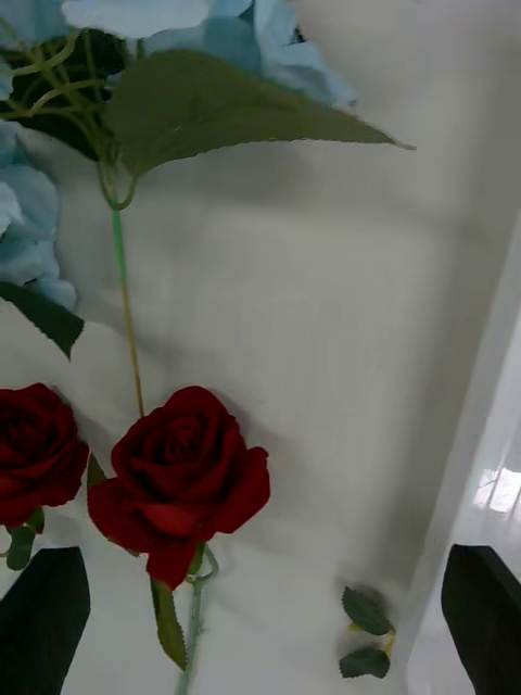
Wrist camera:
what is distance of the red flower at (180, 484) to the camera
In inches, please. About 8.3 in from the camera.
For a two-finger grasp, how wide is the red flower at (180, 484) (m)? Around 0.086 m across.
